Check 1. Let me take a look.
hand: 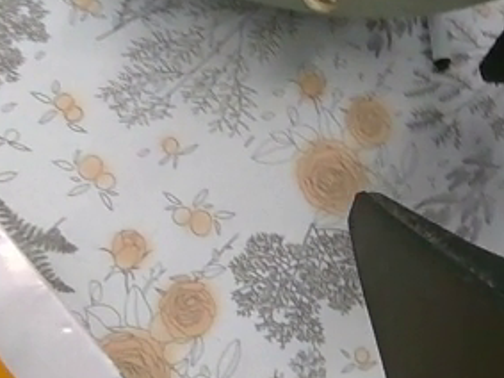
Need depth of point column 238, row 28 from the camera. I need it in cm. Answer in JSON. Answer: {"answer_cm": 38.6}
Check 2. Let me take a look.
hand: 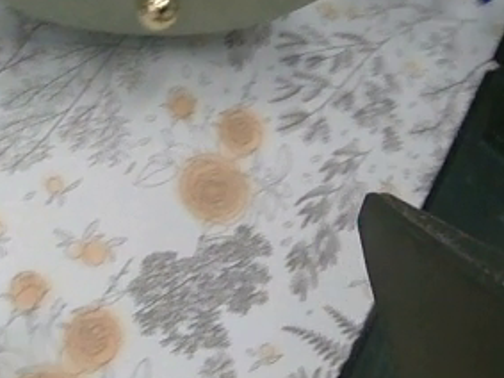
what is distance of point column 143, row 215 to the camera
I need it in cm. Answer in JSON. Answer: {"answer_cm": 37.4}
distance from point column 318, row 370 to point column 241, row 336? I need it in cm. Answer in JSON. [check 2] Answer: {"answer_cm": 4.4}
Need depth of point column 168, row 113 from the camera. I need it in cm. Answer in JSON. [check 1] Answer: {"answer_cm": 35.9}
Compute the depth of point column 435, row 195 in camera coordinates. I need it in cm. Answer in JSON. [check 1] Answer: {"answer_cm": 39.8}
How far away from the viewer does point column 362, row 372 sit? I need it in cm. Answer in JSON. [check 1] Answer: {"answer_cm": 35.8}
